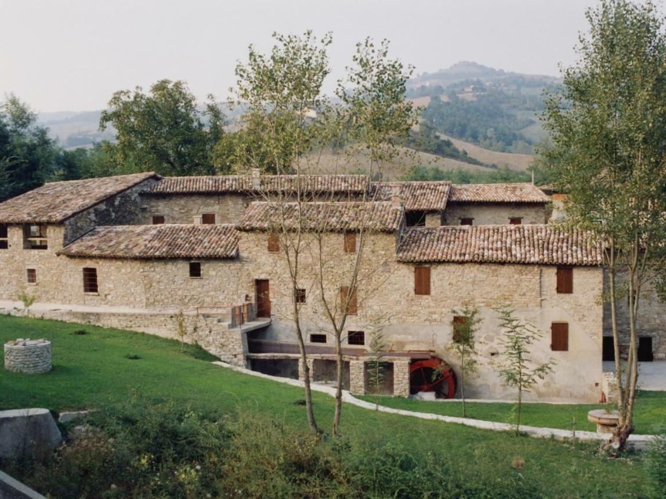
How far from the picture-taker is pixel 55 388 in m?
16.3

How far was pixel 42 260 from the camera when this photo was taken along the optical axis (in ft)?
96.0

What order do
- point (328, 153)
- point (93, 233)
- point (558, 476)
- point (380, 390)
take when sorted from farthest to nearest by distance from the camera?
1. point (93, 233)
2. point (380, 390)
3. point (328, 153)
4. point (558, 476)

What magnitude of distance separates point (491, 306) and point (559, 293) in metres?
2.43

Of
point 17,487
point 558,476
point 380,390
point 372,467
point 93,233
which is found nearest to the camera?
point 17,487

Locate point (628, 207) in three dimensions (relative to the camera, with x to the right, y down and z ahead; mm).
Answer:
(7274, -1028, 16520)

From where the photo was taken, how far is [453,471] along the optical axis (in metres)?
11.8

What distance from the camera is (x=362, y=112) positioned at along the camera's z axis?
1546cm

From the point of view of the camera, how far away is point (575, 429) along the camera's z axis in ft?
61.3

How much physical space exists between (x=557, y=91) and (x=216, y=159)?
2823 centimetres

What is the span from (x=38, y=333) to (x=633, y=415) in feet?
63.6

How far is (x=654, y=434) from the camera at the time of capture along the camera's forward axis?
1610 centimetres

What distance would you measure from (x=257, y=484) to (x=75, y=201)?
22.6 meters

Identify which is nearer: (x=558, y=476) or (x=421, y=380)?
(x=558, y=476)

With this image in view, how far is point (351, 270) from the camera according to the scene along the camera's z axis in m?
21.9

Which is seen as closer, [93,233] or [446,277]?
[446,277]

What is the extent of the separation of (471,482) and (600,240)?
381 inches

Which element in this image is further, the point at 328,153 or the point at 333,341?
the point at 333,341

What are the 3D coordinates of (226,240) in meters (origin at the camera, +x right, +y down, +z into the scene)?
(-4.36, -0.37, 27.28)

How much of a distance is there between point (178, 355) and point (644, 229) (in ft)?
50.6

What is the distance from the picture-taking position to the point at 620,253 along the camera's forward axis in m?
20.9

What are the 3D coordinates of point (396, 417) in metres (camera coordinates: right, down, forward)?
(1.76, 4.64, 18.51)

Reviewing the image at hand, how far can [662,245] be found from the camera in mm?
17464
